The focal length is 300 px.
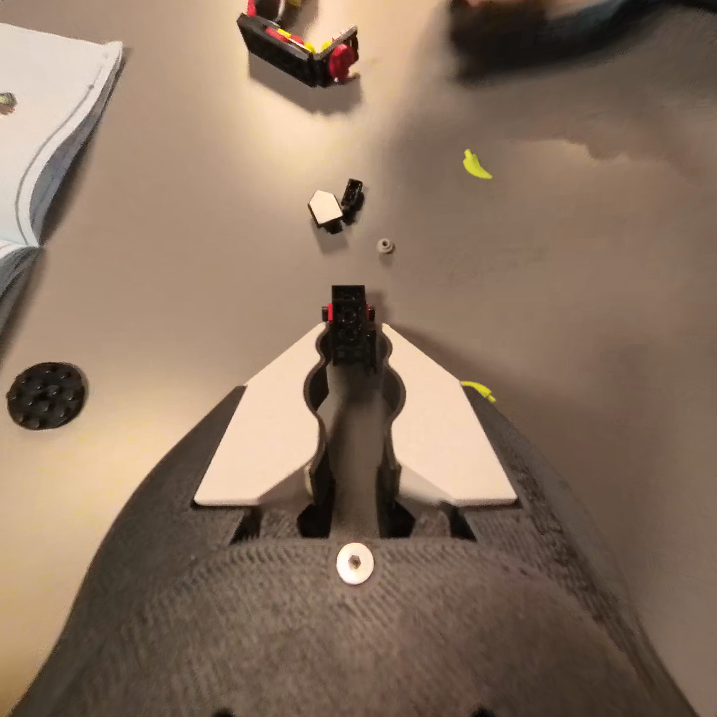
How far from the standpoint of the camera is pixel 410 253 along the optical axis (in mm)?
164

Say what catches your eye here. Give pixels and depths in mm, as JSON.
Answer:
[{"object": "tiny grey round stud", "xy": [385, 246], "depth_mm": 160}, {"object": "open instruction booklet", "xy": [50, 128], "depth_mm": 160}, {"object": "black round studded plate", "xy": [47, 396], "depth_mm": 141}, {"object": "tan table", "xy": [194, 271], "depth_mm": 158}, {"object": "small black lego assembly", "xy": [350, 326], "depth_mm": 140}]

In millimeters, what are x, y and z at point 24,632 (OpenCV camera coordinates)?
(-140, 114, 125)

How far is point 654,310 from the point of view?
162 mm

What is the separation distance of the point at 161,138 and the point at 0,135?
75 millimetres

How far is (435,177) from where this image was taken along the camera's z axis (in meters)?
0.173

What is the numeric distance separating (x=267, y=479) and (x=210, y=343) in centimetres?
10.6

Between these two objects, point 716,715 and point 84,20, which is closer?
point 716,715

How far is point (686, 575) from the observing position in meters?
0.137

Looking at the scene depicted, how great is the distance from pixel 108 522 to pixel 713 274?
332 millimetres

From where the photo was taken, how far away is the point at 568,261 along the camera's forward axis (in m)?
0.166

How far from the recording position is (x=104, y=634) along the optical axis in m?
0.045

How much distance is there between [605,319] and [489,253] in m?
0.070

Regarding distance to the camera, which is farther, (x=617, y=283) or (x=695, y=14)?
(x=695, y=14)

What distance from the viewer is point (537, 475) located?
0.069 metres

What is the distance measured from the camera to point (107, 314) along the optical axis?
15.3 centimetres

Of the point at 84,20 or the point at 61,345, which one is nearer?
the point at 61,345

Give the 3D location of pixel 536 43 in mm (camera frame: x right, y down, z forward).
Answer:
(114, -202, 193)
